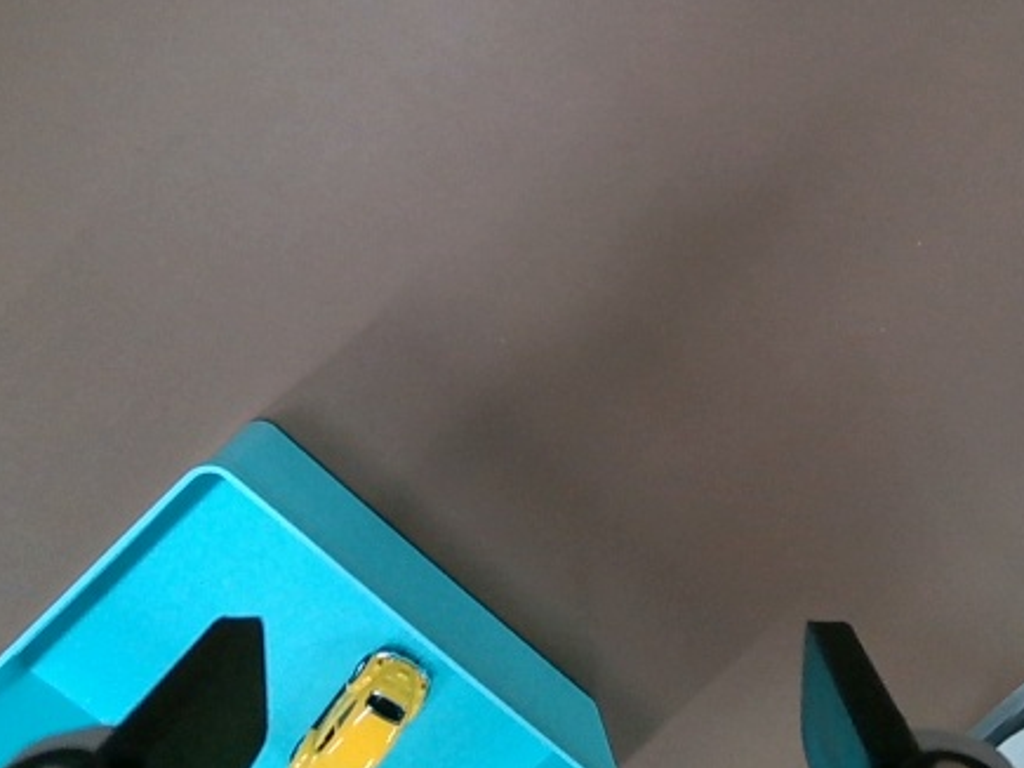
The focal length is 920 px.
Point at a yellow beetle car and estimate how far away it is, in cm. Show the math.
Location: (356, 731)
Edge pixels: (332, 704), (390, 748)
Size in the image = √((390 − 332)² + (748 − 704)²) = 73 px
Actual size ≈ 4.6 cm
Depth = focal length × actual size / size in the image = 920 × 4.6 / 73 = 58.0 cm
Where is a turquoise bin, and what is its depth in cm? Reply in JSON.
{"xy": [502, 764], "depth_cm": 61.6}
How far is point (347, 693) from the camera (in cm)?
57.9
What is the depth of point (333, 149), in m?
0.52
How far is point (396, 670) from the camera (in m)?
0.58
